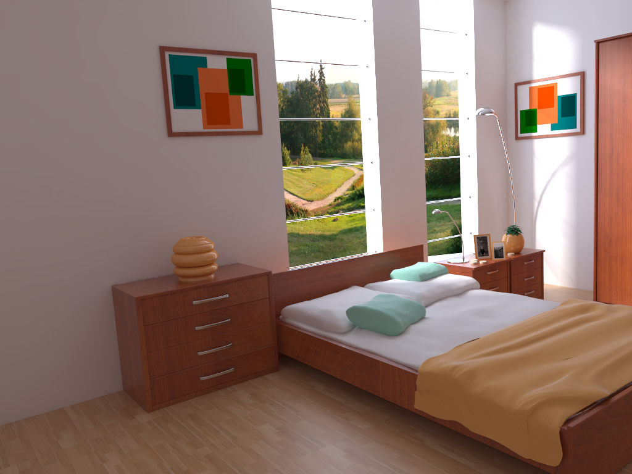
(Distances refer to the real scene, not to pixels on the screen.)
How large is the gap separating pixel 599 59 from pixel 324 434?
332cm

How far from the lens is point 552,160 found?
4.85 meters

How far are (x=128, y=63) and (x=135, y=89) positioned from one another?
0.48ft

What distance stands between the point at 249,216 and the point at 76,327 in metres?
1.23

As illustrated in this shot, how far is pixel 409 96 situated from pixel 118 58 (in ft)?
7.49

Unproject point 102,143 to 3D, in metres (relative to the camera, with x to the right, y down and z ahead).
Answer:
(-1.17, -0.51, 3.01)

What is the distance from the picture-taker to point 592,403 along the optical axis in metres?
2.05

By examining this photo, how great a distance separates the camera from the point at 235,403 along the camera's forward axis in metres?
2.90

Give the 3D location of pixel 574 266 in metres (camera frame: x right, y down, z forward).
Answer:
(2.27, 0.26, 4.81)

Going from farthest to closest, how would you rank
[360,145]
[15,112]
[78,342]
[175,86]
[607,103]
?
[360,145] > [607,103] > [175,86] > [78,342] > [15,112]

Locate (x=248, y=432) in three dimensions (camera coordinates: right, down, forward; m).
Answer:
(-0.32, 0.92, 2.58)

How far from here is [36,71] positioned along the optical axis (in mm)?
2790

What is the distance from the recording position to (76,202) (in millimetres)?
2951

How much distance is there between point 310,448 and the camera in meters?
2.40

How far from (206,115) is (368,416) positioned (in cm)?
199

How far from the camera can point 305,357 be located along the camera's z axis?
3142 millimetres

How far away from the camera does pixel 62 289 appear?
2.94m

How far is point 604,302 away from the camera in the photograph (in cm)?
417

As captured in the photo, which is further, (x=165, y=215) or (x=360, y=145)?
(x=360, y=145)

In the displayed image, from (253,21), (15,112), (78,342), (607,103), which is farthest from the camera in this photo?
(607,103)

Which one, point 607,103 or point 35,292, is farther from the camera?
point 607,103

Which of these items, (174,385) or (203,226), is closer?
(174,385)

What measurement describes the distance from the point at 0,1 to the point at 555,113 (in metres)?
4.18
